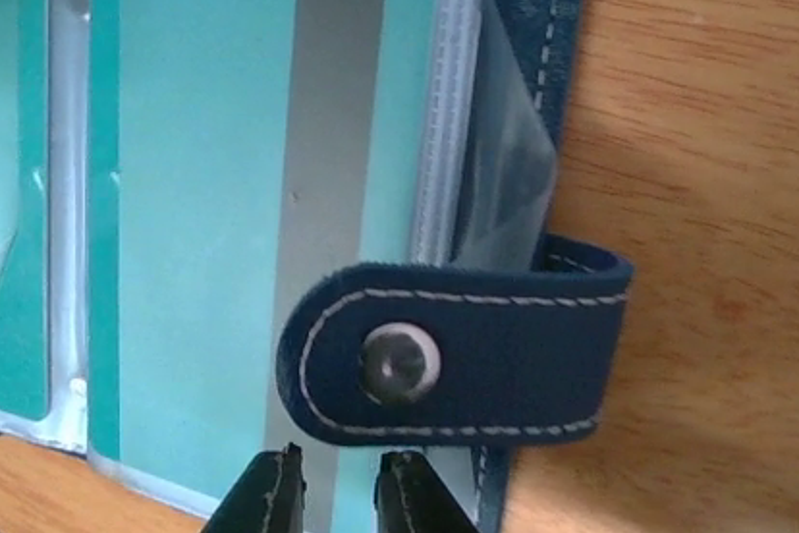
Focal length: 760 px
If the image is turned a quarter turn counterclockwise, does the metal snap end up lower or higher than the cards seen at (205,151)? Higher.
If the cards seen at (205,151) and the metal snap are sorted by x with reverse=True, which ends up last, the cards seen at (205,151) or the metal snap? The cards.
